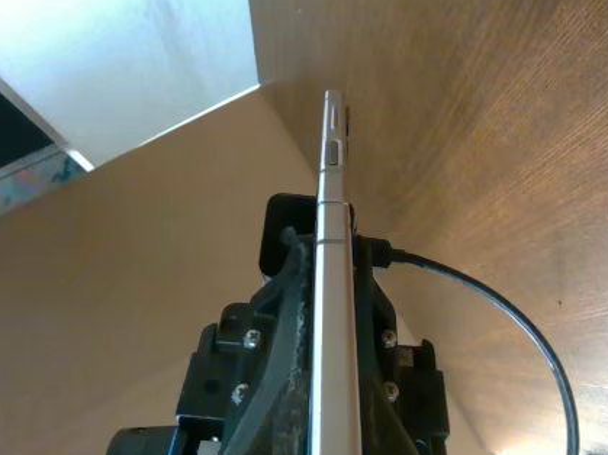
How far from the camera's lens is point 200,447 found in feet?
0.591

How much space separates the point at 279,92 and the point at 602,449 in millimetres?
704

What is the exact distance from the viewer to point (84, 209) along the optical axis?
0.930m

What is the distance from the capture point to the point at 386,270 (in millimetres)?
784

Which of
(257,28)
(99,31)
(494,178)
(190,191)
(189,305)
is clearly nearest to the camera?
(494,178)

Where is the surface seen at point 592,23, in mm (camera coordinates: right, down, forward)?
(144, -102, 221)

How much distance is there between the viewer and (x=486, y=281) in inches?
18.40

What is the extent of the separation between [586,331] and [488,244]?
0.112m

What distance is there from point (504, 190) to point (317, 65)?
34.1 centimetres

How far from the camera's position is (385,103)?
0.480 metres

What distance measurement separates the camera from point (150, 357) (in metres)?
0.857

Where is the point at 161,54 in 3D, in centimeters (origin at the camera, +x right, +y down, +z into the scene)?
(-22.5, -27.7, 76.6)

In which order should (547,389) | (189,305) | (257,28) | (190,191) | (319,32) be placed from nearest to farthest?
1. (547,389)
2. (319,32)
3. (257,28)
4. (189,305)
5. (190,191)

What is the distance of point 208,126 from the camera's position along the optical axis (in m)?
0.974

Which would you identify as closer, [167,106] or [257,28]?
[257,28]

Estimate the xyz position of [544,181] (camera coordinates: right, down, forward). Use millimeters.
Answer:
(166, -32, 311)

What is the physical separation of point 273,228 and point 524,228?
228 mm

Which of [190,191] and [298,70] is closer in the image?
[298,70]

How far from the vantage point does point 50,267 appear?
35.52 inches

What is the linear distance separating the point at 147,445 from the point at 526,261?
311 mm

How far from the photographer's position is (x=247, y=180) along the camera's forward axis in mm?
943

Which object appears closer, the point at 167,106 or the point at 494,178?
the point at 494,178

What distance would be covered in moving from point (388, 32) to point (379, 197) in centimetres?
27.2
